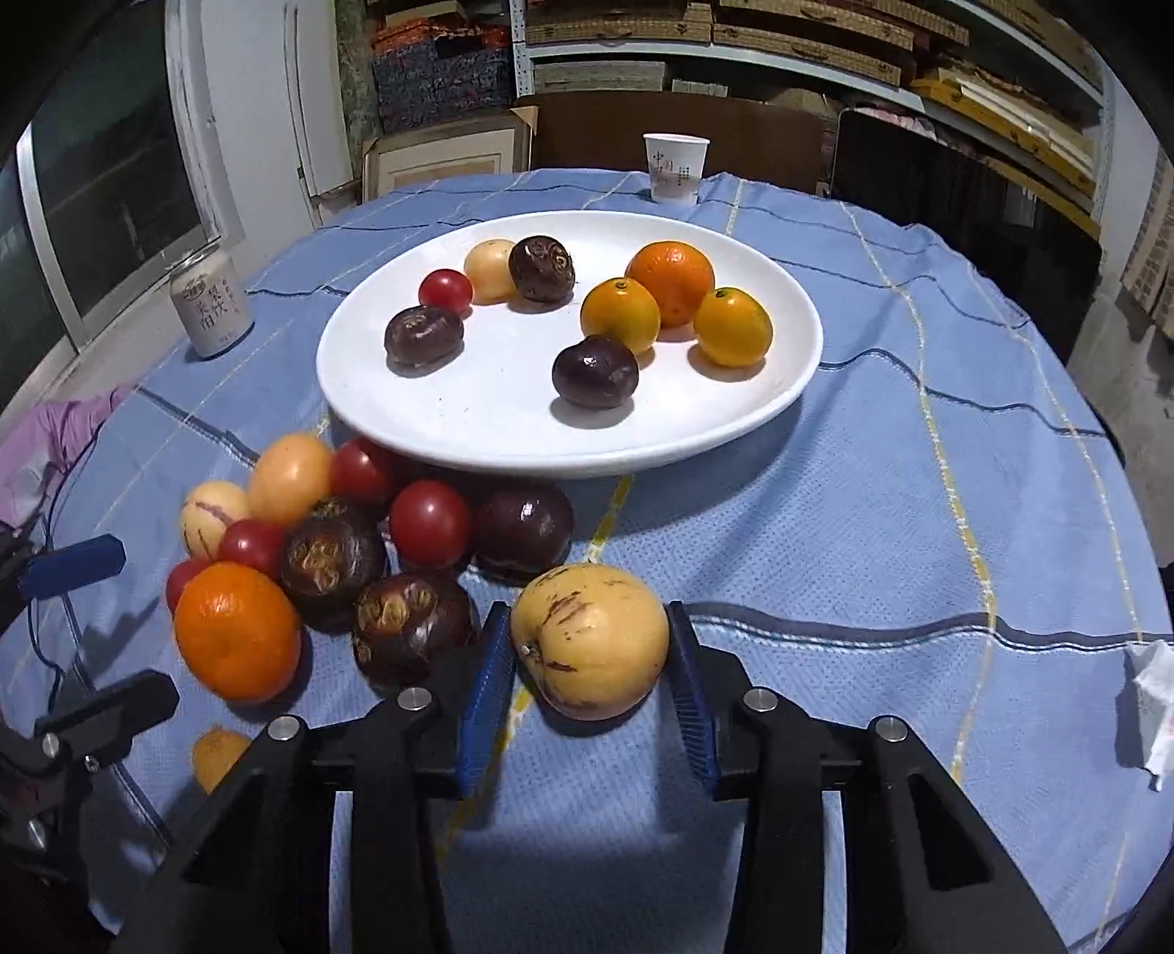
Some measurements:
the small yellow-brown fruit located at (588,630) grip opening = 3.6 cm.
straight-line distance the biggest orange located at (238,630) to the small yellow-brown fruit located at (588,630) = 10.2 cm.
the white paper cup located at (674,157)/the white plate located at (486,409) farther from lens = The white paper cup.
